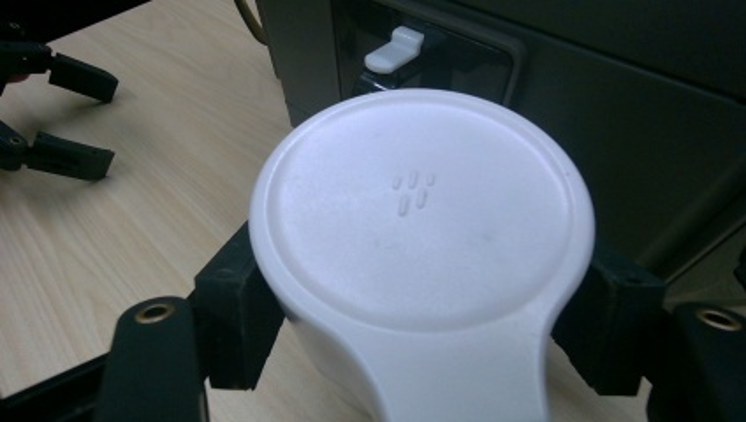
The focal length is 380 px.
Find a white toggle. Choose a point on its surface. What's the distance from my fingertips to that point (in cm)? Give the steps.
Where the fingertips would meet: pixel (402, 233), depth ≈ 11.2 cm
White toggle: pixel (394, 55), depth ≈ 13.2 cm
Ahead = object depth − fingertip depth = 13.2 − 11.2 = 2.0 cm
Right of the fingertips ≈ -0.1 cm
Down from the fingertips ≈ -6.0 cm
Straight-line distance = √(ahead² + right² + down²) = √(2.0² + (-0.1)² + (-6.0)²) = 6.3 cm
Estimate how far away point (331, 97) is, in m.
0.205
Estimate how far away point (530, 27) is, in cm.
10.9
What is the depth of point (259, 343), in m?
0.075
